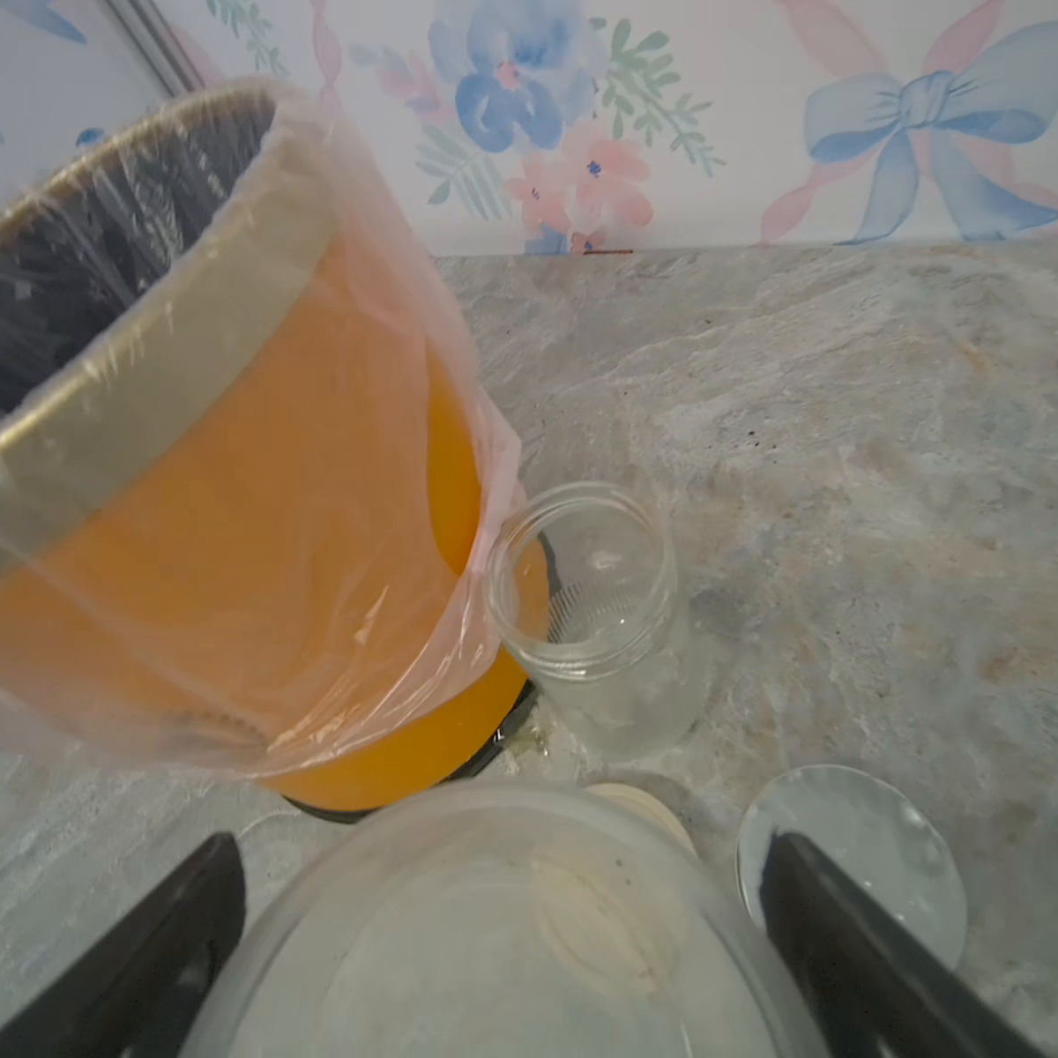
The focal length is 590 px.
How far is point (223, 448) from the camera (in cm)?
16.7
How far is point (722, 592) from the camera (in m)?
0.339
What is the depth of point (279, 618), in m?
0.201
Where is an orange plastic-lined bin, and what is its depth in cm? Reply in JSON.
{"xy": [138, 475], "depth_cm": 15.6}
